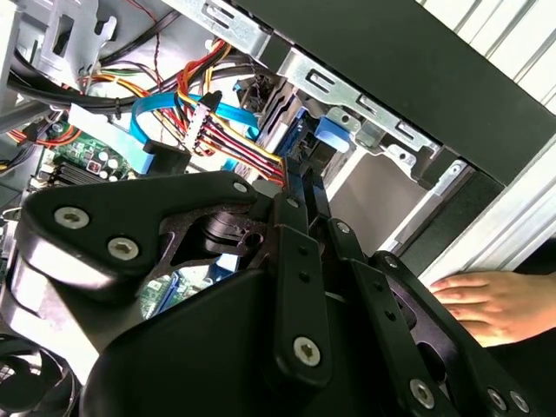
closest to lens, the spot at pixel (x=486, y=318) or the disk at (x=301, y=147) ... disk at (x=301, y=147)
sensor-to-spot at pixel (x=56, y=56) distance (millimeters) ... 229
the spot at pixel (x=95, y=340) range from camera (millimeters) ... 64
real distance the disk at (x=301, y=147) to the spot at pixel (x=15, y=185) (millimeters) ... 306
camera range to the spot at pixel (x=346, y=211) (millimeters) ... 291
